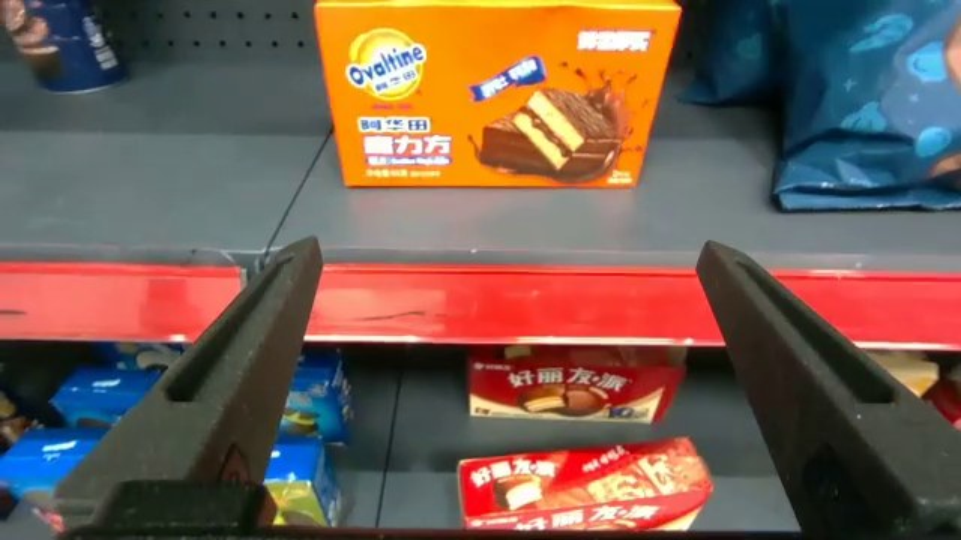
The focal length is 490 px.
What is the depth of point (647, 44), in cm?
25.8
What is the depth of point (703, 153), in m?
0.35
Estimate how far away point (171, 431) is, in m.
0.07
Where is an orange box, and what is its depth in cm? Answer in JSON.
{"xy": [496, 92], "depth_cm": 26.7}
